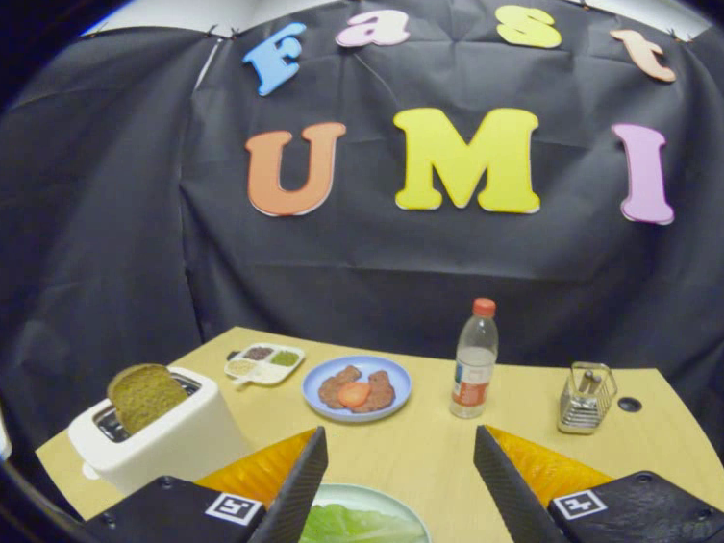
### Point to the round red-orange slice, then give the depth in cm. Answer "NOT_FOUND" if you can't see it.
x=352, y=395, 50.6cm

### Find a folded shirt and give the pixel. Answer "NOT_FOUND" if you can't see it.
NOT_FOUND

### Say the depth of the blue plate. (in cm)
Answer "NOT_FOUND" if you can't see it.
48.7cm

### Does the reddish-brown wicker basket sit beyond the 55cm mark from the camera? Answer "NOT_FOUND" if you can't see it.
NOT_FOUND

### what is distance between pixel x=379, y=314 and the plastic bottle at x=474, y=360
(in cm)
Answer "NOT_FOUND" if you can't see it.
43.8cm

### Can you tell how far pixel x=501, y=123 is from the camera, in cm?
63.6cm

